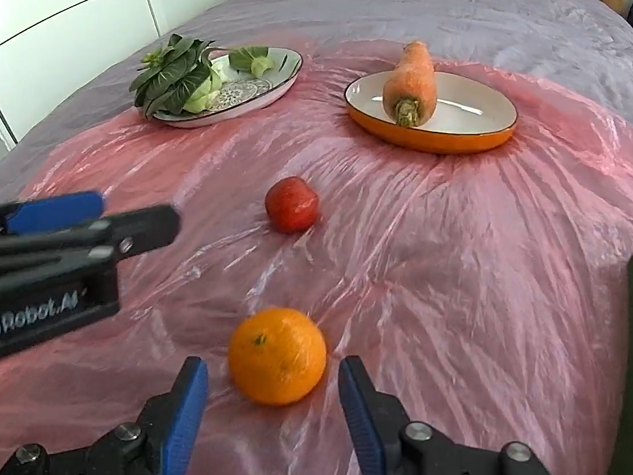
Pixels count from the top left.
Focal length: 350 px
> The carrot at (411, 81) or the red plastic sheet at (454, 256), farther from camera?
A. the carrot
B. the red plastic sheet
A
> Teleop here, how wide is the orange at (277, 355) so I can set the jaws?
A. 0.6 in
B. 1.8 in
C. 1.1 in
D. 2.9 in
B
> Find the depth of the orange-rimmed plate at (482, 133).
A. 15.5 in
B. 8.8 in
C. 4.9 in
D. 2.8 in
B
